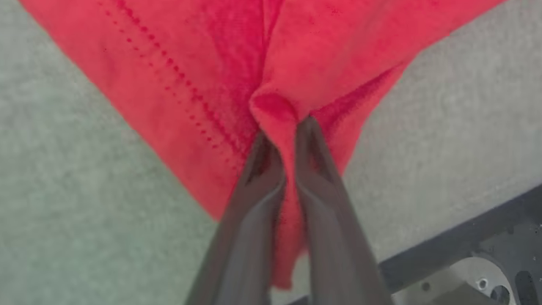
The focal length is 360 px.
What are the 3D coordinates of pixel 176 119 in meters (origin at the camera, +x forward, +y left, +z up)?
(0.103, 0.026, 0.009)

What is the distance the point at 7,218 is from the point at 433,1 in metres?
0.138

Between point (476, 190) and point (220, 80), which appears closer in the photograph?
point (220, 80)

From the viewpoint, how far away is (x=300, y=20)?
0.095 metres

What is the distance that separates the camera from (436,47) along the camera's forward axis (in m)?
0.118

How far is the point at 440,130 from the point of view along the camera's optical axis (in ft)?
0.415

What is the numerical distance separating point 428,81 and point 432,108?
0.010 m

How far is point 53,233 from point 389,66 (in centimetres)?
10.9

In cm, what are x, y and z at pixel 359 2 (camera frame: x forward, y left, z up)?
(9.4, -2.4, 4.1)

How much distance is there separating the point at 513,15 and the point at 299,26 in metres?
0.086

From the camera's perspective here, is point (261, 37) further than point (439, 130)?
No

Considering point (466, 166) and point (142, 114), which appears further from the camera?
point (466, 166)

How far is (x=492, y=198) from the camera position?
0.448 ft

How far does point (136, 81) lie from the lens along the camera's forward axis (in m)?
0.101

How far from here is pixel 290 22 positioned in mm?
95

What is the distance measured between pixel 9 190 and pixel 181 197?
44mm

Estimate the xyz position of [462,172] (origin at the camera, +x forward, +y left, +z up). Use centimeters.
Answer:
(13.2, -7.2, -0.8)

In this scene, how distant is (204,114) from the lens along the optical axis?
0.103m

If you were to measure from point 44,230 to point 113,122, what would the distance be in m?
0.035

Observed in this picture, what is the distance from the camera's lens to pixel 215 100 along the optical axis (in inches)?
4.07

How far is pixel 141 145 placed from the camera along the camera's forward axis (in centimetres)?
10.7
